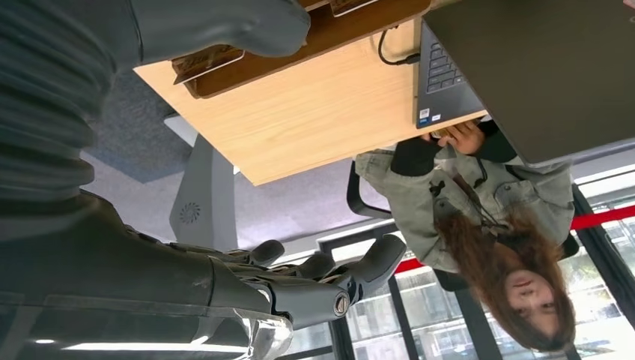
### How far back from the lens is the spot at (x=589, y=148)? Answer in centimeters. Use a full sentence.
The estimated depth of the spot at (x=589, y=148) from the camera is 23.1 centimeters.

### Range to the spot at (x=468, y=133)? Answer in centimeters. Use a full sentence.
In this image, the depth of the spot at (x=468, y=133) is roughly 75.6 centimeters.

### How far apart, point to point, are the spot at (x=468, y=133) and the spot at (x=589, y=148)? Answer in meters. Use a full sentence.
The direct distance between the spot at (x=468, y=133) and the spot at (x=589, y=148) works out to 0.557 meters.

